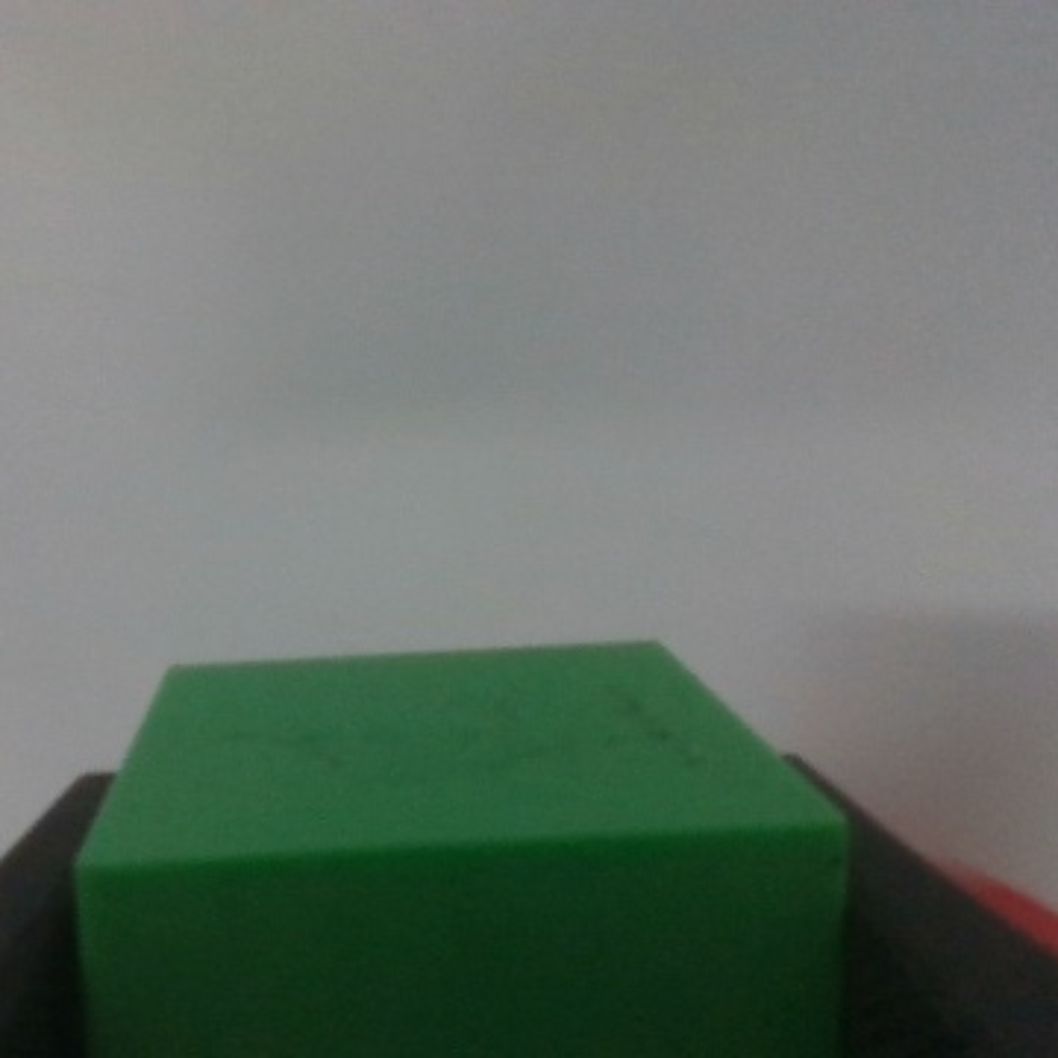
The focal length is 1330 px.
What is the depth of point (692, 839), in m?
0.102
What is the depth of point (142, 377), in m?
0.216
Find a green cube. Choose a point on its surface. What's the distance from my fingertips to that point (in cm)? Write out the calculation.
Where the fingertips would meet: at (443, 876), depth ≈ 11.9 cm
Green cube: at (474, 850), depth ≈ 9.9 cm
Forward = object depth − fingertip depth = 9.9 − 11.9 = -2.0 cm
Right of the fingertips ≈ 0.2 cm
Down from the fingertips ≈ -0.7 cm
Straight-line distance = √(forward² + right² + down²) = √((-2.0)² + 0.2² + (-0.7)²) = 2.1 cm
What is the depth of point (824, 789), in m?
0.115
